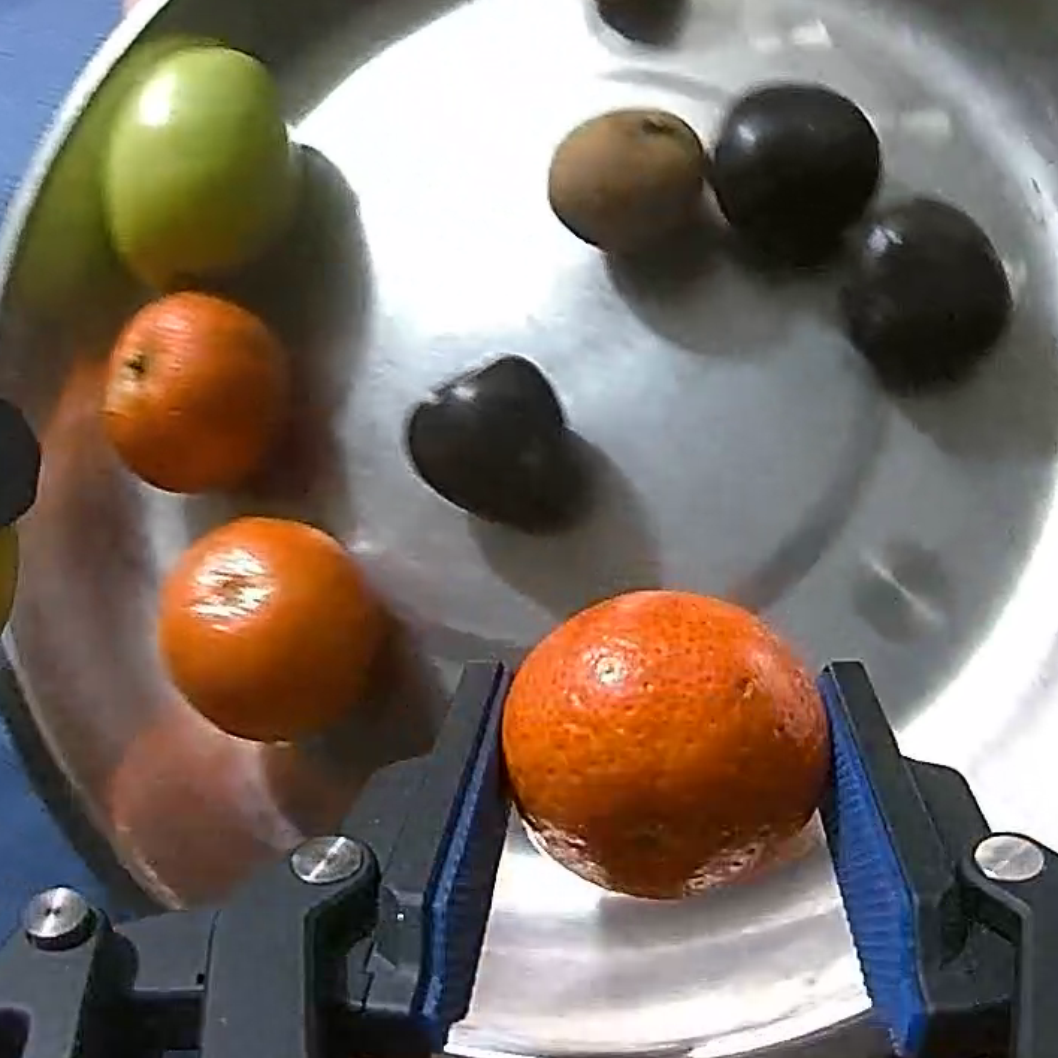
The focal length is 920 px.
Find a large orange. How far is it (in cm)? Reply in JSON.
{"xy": [662, 731], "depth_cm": 9.6}
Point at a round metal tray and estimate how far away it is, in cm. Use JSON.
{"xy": [1052, 556], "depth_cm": 13.2}
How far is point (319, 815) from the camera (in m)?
0.14
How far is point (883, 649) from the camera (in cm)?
13.7
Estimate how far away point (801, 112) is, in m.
0.13
